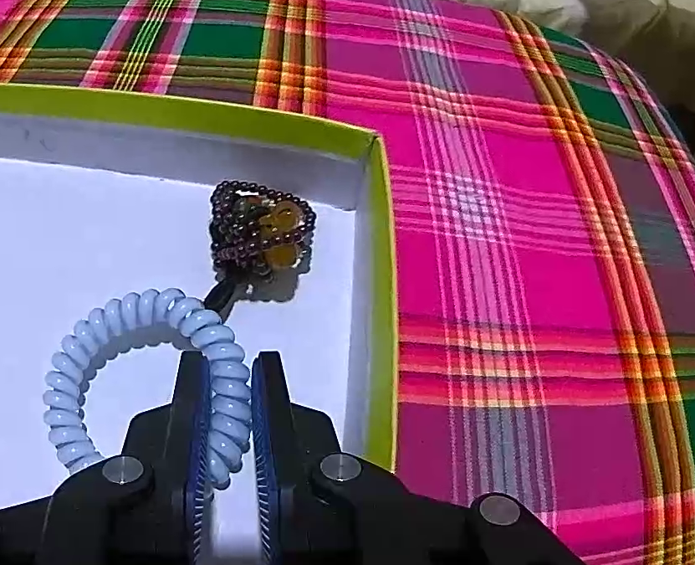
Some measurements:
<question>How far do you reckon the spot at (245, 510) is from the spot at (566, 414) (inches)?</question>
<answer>Around 4.0 in</answer>
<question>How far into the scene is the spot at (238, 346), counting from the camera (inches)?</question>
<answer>Around 4.9 in</answer>
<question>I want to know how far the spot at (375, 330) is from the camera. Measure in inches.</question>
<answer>Around 4.8 in</answer>
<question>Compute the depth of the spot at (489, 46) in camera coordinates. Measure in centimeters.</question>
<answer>Around 26.2 cm</answer>
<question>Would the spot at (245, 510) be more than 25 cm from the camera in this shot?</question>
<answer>No</answer>
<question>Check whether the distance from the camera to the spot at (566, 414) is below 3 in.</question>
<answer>No</answer>
